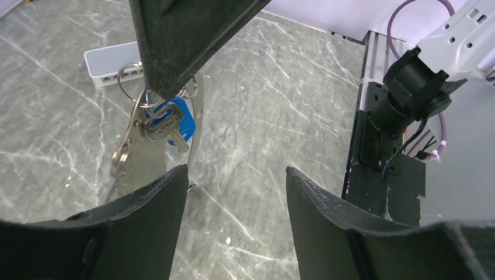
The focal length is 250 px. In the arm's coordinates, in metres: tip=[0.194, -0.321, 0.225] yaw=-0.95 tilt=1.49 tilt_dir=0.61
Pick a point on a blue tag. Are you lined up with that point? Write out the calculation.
Blue tag: pixel (188, 125)
Going straight down, the gripper lands at: (223, 246)
Offset right in the image ≈ -0.031 m
Offset up in the image ≈ 0.027 m
Image right, in the arm's axes = (cos(yaw), sin(yaw)) = (cos(-0.95), sin(-0.95)) = (0.582, -0.813)
Image up, in the arm's axes = (-sin(yaw), cos(yaw)) = (0.813, 0.582)
Move = offset right · image right + offset up · image up = -0.031 · (0.582, -0.813) + 0.027 · (0.813, 0.582) = (0.004, 0.041) m
Target = tip + move = (0.194, -0.321) + (0.004, 0.041) = (0.198, -0.280) m
Length of the move = √(0.004² + 0.041²) = 0.041 m
Lined up (within 0.02 m)? 0.041 ≥ 0.02, so no
